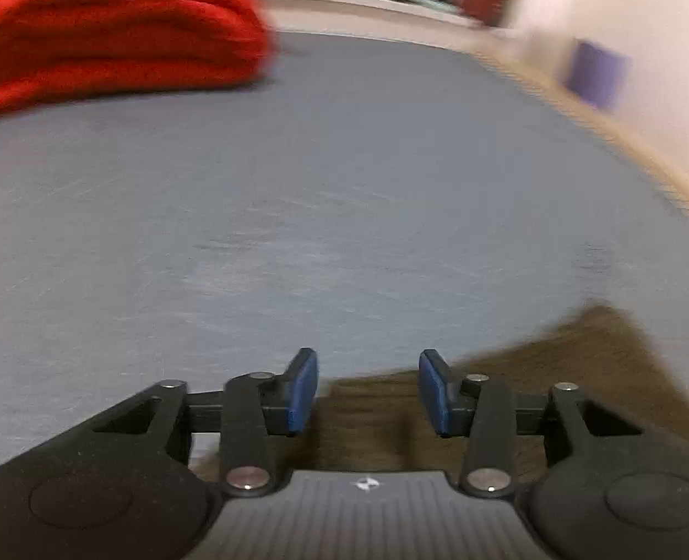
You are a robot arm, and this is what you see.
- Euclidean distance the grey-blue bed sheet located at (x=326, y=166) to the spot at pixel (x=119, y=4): 420 mm.
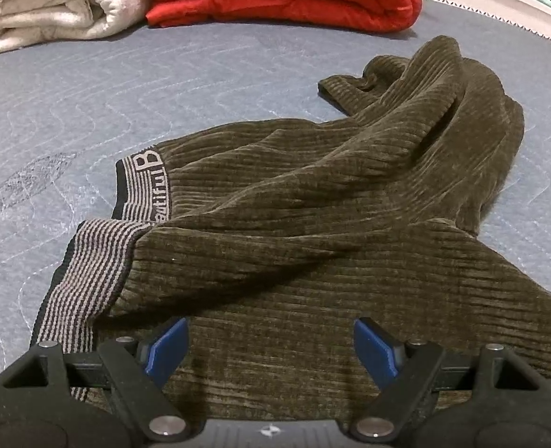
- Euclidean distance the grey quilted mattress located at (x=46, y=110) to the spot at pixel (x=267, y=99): 358 mm.
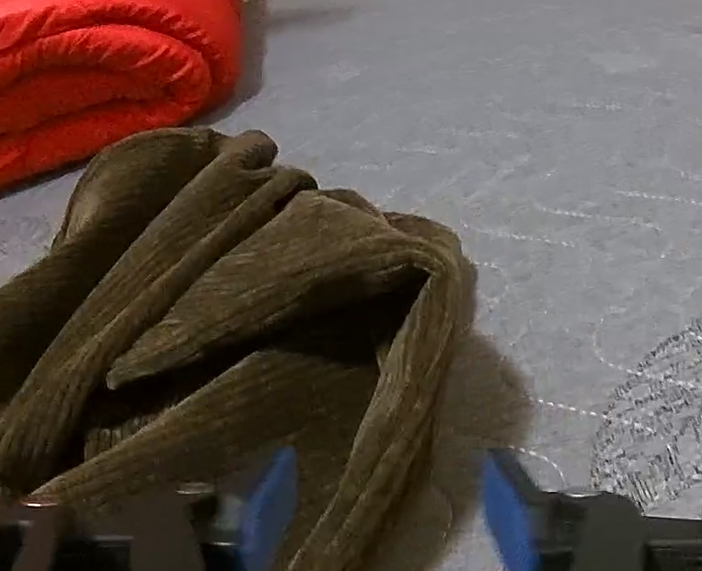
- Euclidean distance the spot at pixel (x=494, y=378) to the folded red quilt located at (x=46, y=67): 602 mm.
